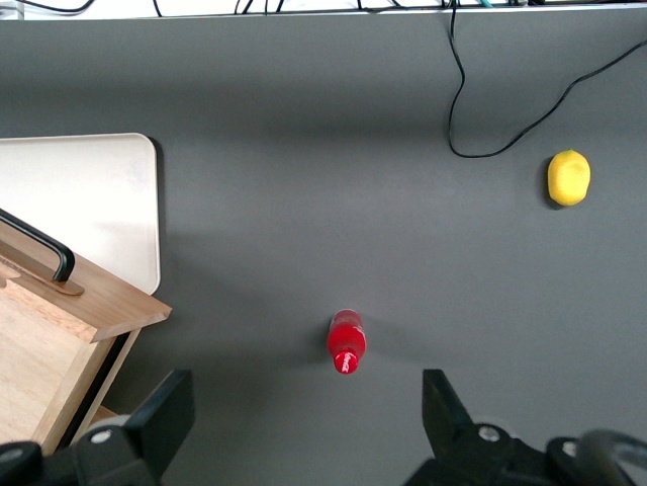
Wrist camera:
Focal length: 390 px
> Which side of the yellow lemon, left or right, should a spoon go if it must sit between the yellow lemon and the red bottle at x=346, y=342 in the picture?
left
> In a frame centered on the yellow lemon with image x pointing right, is the x coordinate of the red bottle at x=346, y=342 negative or positive?
negative
